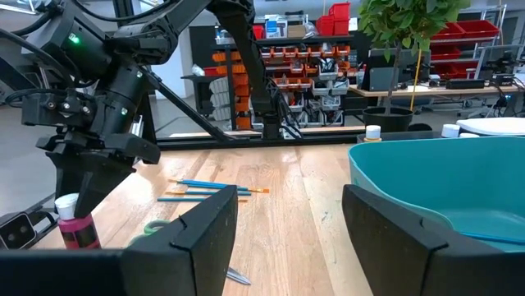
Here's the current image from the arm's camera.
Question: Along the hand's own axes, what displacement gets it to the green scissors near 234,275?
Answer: 4.5 centimeters left, 19.3 centimeters down and 14.5 centimeters forward

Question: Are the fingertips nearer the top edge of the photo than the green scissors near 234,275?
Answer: yes

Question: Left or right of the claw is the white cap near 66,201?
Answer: left

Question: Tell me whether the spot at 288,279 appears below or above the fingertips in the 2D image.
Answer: below

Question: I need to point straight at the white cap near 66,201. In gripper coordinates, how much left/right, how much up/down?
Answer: 23.4 centimeters left and 10.5 centimeters down

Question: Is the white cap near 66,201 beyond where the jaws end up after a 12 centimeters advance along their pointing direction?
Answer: yes

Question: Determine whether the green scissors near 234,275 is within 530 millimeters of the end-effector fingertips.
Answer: yes

